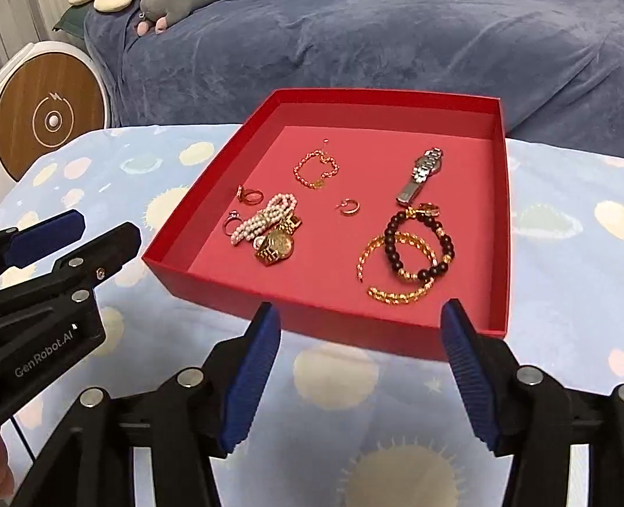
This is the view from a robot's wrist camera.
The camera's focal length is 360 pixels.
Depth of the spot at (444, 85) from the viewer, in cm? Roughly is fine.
It's roughly 68 cm from the lens.
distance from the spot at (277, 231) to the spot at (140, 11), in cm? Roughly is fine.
About 122 cm, straight-line.
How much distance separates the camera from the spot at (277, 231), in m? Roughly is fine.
Roughly 0.28 m from the viewpoint.
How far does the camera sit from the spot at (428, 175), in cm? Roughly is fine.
Depth: 30 cm.
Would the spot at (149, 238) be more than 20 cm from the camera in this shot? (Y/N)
Y
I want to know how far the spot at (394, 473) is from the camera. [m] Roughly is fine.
Roughly 0.17 m from the viewpoint.
